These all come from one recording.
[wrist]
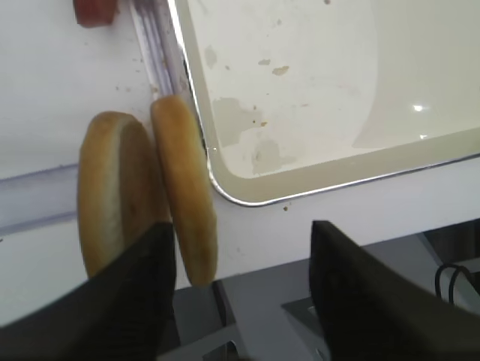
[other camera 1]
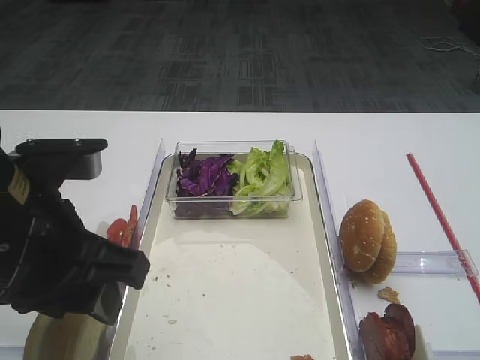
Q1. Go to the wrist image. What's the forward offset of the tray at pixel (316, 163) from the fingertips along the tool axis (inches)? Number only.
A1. 5.0

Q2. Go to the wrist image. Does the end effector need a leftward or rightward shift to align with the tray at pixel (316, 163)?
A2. right

